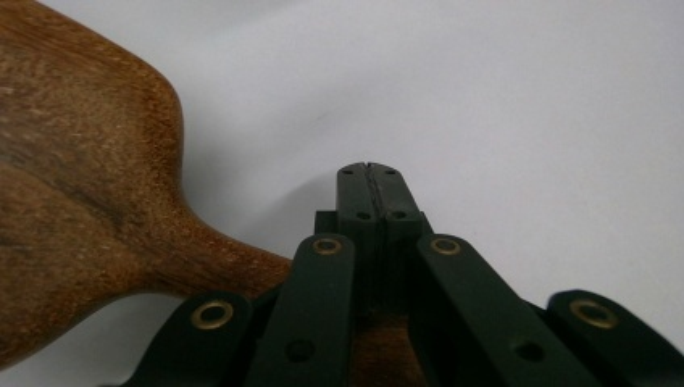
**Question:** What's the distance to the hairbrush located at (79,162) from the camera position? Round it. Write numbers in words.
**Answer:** seven centimetres

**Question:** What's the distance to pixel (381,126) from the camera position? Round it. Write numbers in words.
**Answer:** thirteen centimetres

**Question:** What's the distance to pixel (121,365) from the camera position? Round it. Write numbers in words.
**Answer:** nine centimetres

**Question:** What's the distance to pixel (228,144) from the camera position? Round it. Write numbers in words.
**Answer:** twelve centimetres

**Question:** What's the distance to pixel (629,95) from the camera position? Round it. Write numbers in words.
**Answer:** fifteen centimetres

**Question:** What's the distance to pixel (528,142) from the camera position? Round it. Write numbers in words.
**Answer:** fourteen centimetres

